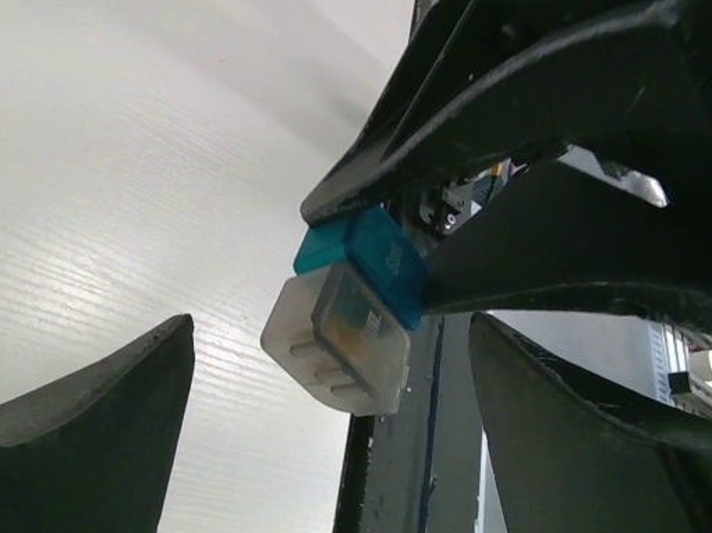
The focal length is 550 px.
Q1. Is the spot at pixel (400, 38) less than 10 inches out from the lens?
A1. No.

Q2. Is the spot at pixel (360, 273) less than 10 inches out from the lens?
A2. Yes.

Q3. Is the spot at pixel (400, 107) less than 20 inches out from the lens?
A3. Yes.

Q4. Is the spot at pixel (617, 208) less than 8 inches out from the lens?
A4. Yes.

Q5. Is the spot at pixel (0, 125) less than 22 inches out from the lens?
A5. Yes.

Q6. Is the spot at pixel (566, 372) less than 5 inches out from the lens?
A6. Yes.

